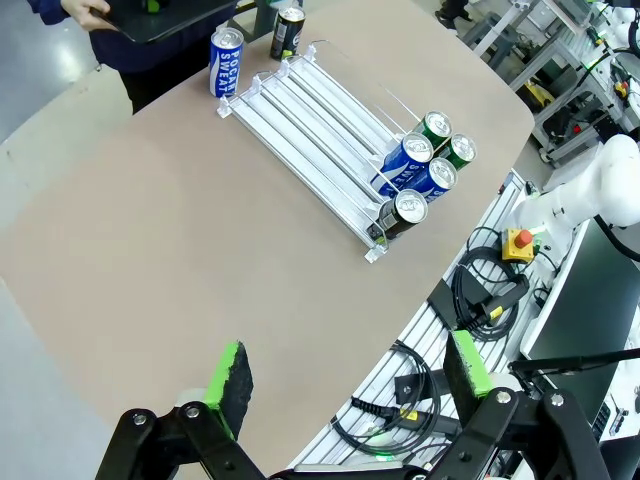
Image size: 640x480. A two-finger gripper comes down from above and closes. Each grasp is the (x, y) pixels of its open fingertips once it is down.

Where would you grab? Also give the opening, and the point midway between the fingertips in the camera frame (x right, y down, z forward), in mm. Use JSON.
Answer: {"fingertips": [[377, 197], [423, 229]], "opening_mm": 85, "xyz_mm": [121, -44, 528]}

